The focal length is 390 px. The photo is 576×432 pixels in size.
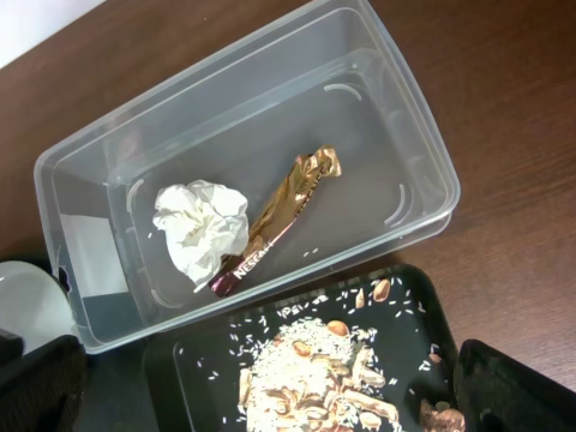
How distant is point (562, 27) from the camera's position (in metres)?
0.347

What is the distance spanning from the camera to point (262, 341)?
1.225 ft

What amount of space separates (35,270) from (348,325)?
1.171 ft

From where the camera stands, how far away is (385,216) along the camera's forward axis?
0.359m

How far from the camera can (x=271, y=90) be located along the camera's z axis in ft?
1.273

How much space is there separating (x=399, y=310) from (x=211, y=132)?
25.4 centimetres

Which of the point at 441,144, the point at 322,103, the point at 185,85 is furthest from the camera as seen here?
the point at 322,103

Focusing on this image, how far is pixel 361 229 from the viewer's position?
36.3 centimetres

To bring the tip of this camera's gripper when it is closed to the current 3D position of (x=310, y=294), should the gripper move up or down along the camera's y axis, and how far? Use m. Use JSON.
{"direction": "down", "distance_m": 0.039}

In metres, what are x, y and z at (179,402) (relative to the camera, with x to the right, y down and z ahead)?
(-0.109, 0.187, 0.384)

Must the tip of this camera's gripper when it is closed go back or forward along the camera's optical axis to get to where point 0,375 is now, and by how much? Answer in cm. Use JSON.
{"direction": "back", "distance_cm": 2.7}

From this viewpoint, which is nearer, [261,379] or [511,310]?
[511,310]

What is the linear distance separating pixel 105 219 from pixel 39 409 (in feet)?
1.161

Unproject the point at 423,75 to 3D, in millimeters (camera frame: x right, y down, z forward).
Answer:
(126, -132, 371)

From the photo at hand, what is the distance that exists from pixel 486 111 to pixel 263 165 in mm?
209

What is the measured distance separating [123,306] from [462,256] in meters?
0.316

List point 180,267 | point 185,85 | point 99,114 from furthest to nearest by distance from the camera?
point 99,114 → point 180,267 → point 185,85

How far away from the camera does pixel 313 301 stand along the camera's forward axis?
366 millimetres

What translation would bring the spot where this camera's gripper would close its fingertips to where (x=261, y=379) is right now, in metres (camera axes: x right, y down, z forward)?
(-0.021, 0.121, 0.273)

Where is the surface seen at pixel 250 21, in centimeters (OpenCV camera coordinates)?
(-4.2, -21.3, 42.2)

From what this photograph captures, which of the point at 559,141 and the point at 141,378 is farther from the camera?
the point at 141,378

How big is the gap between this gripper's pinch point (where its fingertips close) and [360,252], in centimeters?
18.0

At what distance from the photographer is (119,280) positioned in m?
0.384

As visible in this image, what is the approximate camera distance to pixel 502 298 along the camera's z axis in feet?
1.089

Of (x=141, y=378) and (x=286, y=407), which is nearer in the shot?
(x=286, y=407)

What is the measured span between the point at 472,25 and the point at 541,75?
0.076 m

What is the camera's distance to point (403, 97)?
27.3 centimetres
